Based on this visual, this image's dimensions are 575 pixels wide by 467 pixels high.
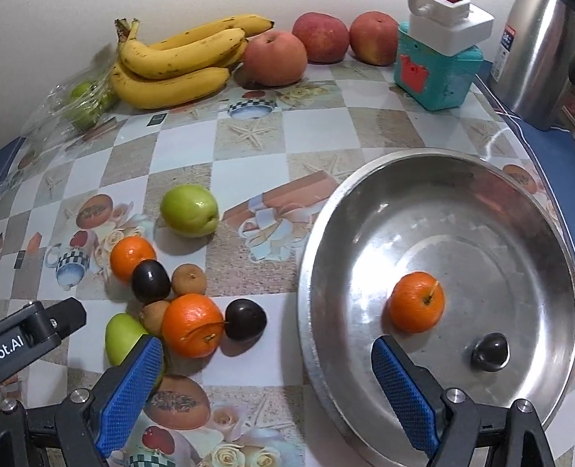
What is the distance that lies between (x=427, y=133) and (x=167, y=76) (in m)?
0.299

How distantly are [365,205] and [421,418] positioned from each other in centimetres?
15.2

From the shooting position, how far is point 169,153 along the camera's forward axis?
0.848 feet

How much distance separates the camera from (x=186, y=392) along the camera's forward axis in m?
0.159

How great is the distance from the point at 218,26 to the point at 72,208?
0.937 feet

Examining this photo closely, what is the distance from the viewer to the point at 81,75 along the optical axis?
33.8cm

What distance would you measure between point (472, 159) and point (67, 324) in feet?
1.018

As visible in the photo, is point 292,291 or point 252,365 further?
point 292,291

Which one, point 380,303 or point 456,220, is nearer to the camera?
point 380,303

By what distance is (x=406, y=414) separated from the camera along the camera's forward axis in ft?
0.240

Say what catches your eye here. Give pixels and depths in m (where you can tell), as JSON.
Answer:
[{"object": "dark plum", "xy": [490, 351], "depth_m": 0.138}, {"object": "metal bowl", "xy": [539, 240]}, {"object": "worktop", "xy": [253, 167], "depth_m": 0.240}]

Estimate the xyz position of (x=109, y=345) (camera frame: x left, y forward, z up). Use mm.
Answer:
(118, 146, -72)

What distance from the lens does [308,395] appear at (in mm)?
155

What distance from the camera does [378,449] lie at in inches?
4.36

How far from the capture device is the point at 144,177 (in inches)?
9.79

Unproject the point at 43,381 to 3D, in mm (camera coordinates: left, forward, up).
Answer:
(229, 157, -134)

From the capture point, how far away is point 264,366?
0.544 ft

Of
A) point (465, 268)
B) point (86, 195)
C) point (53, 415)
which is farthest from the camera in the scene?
point (86, 195)
